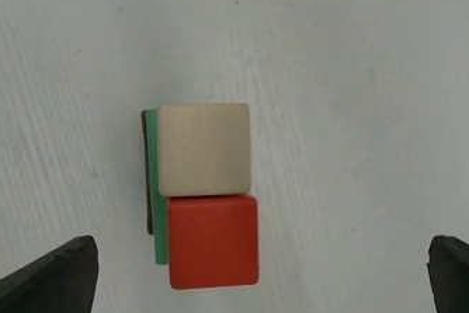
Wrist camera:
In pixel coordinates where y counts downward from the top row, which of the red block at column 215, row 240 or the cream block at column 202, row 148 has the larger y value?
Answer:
the red block
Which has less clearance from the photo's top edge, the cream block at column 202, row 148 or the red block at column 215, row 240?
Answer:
the cream block
